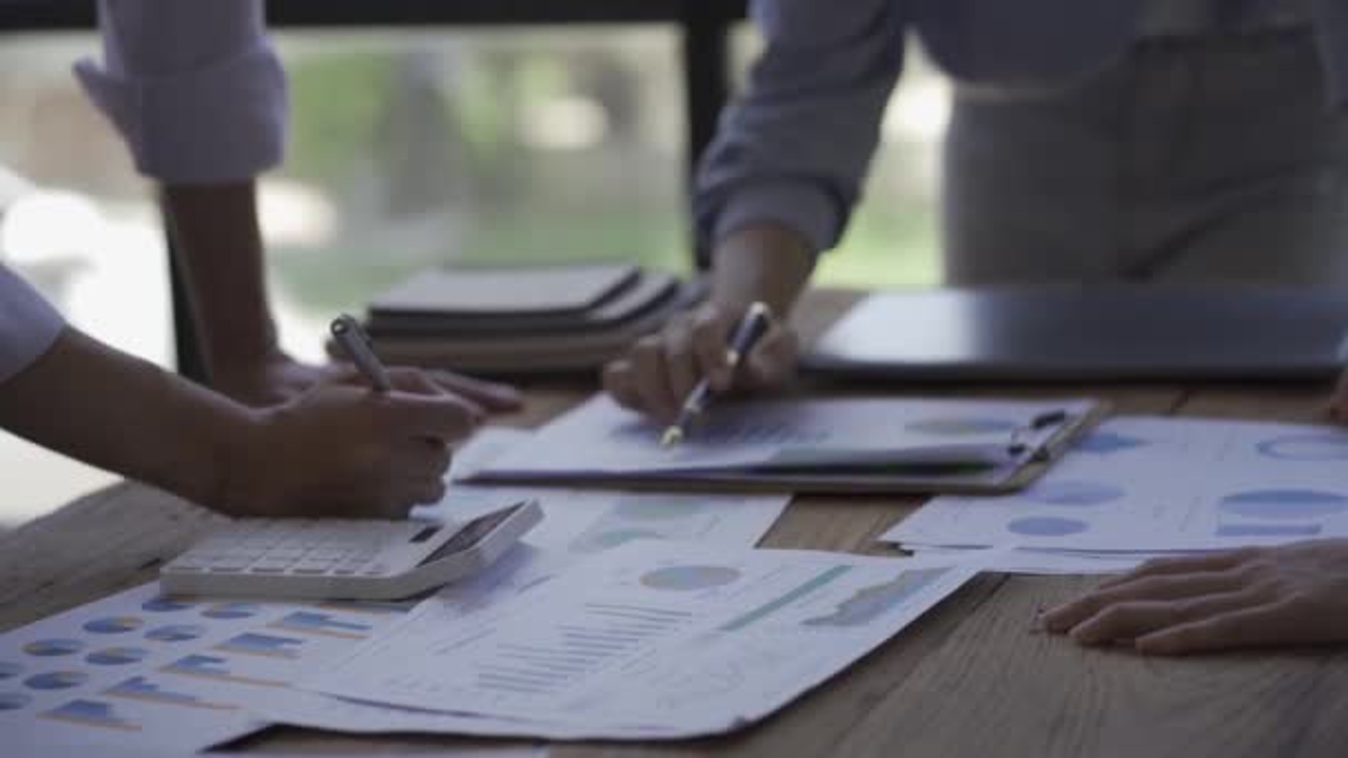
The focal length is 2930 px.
shallower of the document with charts at (648, 643) and the ballpoint pen at (732, 360) = document with charts
the document with charts at (648, 643) long side (feet) = 0.9
longest extent of the clipboard (feet) = 1.0
